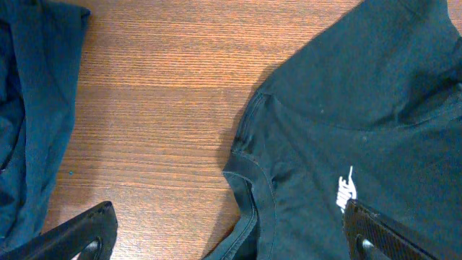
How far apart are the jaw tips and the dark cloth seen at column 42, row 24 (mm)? approx. 238 mm
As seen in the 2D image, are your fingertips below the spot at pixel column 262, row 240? no
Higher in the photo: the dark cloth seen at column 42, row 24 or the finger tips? the dark cloth seen at column 42, row 24
